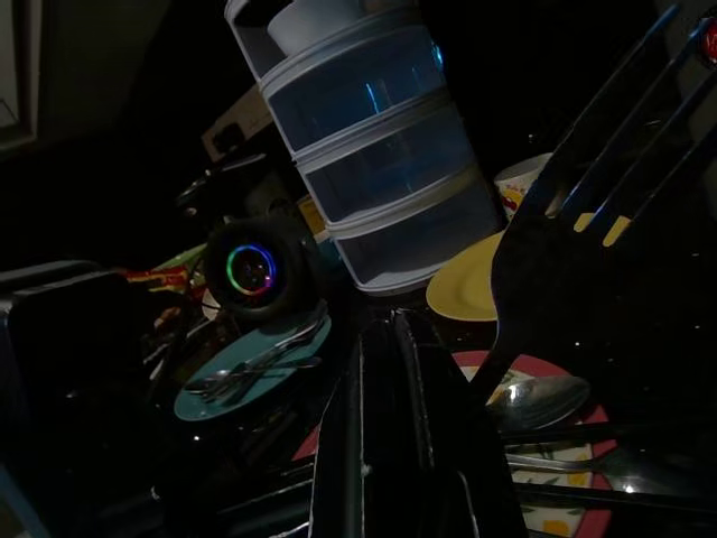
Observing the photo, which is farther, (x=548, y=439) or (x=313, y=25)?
(x=313, y=25)

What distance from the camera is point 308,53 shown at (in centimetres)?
51.4

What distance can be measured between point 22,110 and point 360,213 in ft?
3.32

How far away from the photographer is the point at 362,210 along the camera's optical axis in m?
0.61

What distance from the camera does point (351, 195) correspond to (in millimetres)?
606

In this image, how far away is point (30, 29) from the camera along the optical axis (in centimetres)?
81.5

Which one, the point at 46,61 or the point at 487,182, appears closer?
the point at 487,182

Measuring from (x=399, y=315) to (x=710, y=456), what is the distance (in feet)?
0.66

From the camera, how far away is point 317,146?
0.56 meters

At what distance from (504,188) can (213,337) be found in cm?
51.1

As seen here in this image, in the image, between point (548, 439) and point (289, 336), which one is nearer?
point (548, 439)

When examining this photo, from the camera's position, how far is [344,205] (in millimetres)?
612

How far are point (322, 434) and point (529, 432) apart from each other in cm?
22.2

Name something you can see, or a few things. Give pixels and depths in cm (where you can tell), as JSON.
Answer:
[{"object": "stacked blue-tinted containers", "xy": [371, 157]}, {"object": "spoon", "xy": [539, 402], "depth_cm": 27.7}, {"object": "teal plate", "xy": [224, 367], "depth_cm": 59.7}]

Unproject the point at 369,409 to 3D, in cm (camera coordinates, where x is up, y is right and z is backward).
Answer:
(-2.4, 0.2, -7.2)

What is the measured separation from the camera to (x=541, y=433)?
251 mm

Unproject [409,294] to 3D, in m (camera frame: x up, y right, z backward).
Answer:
(-0.044, 0.066, -0.582)

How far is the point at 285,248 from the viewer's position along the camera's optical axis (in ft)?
1.99
